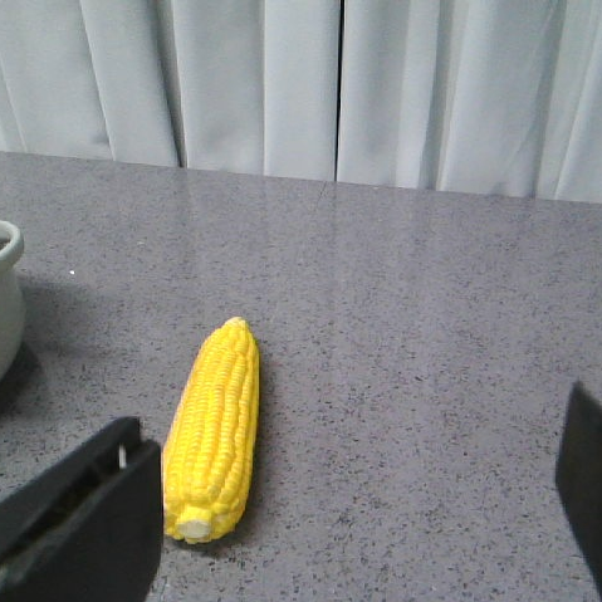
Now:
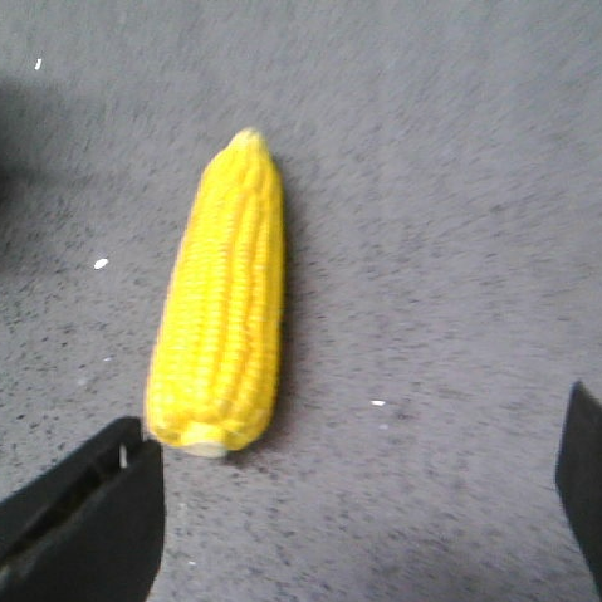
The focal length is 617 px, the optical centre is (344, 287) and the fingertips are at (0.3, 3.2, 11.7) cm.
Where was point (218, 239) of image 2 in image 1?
[214, 382]
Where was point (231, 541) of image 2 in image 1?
out of view
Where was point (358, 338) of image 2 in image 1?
[313, 466]
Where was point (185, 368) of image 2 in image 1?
[186, 464]
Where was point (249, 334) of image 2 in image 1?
[234, 445]
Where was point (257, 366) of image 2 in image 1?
[238, 467]
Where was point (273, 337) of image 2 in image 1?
[250, 452]
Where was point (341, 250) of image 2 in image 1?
[301, 405]
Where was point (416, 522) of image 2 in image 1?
[351, 594]
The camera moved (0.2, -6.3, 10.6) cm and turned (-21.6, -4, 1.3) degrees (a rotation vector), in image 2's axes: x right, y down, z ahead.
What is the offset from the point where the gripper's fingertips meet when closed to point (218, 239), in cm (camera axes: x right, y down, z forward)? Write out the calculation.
Match in image 1: (214, 382)
Lens distortion: small
Corrected for the turn = (214, 382) rotated by (21.6, 4, -1.3) degrees = (257, 149)
Parallax in y = 149 - 239 = -90 px
Pixels from centre = 149 - 287 = -138 px
Depth = (focal length * move down - pixels from centre * move ahead) / parallax = (617 * (-6.3) - (-138) * 10.6) / (-90) = (-3887.1 - (-1462.8)) / (-90) = -2424.3 / (-90) = 26.9 cm
Right of the camera = (x - centre x) * depth / focal length = (218 - 344) * 26.9 / 617 = -5.5 cm
Down from the camera = (y - centre y) * depth / focal length = (239 - 287) * 26.9 / 617 = -2.1 cm
From the fingertips = (right, down, depth) - fingertips = (-5.5, -2.1, 26.9) - (0.3, 3.2, 11.7) = (-5.8, -5.3, 15.2) cm
Between the fingers? no
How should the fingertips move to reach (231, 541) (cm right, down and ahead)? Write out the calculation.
Match in image 1: out of view, so can't triangulate
Depth ~ 24.3 cm
Right of the camera = (x - centre x) * depth / focal length = (231 - 344) * 24.3 / 617 = -4.5 cm
Down from the camera = (y - centre y) * depth / focal length = (541 - 287) * 24.3 / 617 = 10.0 cm
From the fingertips = (right, down, depth) - fingertips = (-4.5, 10.0, 24.3) - (0.3, 3.2, 11.7) = (-4.8, 6.8, 12.6) cm
Between the fingers? no
